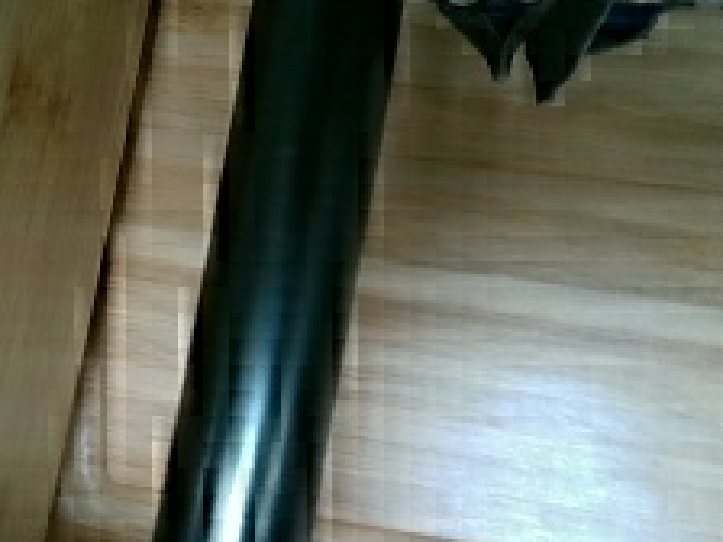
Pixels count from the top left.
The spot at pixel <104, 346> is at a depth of 21.3cm.
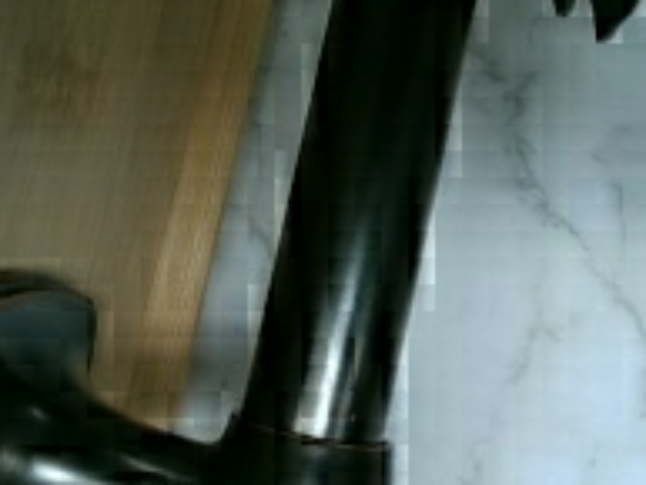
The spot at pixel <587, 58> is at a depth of 22.6cm.
